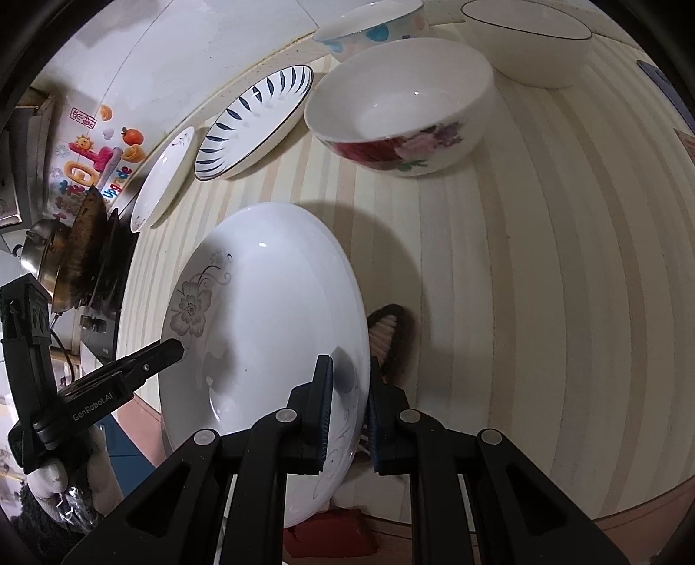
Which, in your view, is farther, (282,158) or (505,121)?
(282,158)

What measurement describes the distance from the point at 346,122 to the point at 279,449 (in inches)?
7.83

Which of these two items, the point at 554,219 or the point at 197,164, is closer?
the point at 554,219

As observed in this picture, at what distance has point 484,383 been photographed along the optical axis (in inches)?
4.44

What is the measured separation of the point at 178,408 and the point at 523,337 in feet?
0.792

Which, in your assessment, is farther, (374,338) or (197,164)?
(197,164)

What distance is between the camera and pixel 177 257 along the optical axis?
0.922ft

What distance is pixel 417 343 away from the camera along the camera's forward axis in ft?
0.440

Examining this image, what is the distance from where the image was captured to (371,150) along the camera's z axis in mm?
113

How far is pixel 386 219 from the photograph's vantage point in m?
0.159

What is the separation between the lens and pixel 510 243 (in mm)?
121

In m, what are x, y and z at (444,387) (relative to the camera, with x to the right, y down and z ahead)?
(0.050, 0.047, 0.122)

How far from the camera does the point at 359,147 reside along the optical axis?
0.372 feet

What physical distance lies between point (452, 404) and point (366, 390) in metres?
0.055

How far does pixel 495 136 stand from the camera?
135mm

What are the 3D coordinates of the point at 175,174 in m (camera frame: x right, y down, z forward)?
(-0.244, -0.171, 0.299)

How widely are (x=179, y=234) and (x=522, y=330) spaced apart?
367 mm

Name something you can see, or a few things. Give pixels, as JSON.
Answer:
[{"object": "steel pot", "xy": [39, 247]}, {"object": "dark pan", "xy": [82, 243]}, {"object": "dark-rimmed white bowl", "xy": [526, 39]}]
